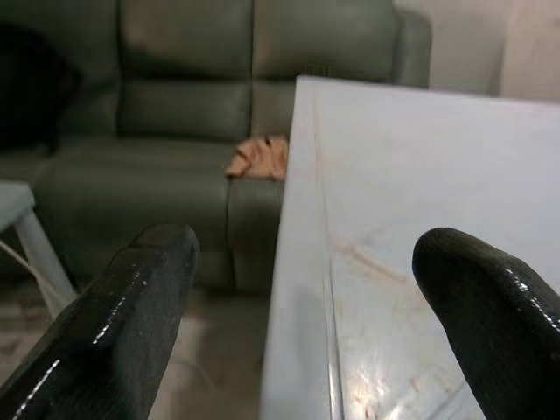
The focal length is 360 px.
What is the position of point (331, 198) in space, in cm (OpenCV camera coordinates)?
(4.4, -1.1, 33.0)

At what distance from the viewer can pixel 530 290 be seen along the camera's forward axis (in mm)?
66

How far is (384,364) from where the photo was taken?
179mm

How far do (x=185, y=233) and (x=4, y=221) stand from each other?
920mm

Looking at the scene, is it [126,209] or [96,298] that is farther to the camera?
[126,209]

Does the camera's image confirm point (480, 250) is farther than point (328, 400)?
No

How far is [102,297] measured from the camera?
64mm

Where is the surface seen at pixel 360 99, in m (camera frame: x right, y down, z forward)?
(0.159, -0.233, 0.747)

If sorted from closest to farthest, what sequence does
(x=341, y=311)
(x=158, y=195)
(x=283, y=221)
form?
1. (x=341, y=311)
2. (x=283, y=221)
3. (x=158, y=195)

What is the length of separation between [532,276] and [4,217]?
3.240 ft

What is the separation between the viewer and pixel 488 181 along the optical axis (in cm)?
39.7

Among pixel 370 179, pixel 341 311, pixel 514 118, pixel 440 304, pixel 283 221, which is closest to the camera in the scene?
pixel 440 304

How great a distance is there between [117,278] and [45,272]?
105.9cm

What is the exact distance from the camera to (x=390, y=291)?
22.6 centimetres

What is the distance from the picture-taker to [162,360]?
3.03 inches

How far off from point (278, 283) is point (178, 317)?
0.138 m

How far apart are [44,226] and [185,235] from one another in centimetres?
109.0

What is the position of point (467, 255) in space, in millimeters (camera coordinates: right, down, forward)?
(42, 10, 80)

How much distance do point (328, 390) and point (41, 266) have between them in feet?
3.273

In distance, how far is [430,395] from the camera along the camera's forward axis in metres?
0.167

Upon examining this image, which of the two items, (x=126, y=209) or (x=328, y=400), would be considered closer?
(x=328, y=400)

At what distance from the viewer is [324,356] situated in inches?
7.09

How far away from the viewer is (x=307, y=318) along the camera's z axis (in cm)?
20.1
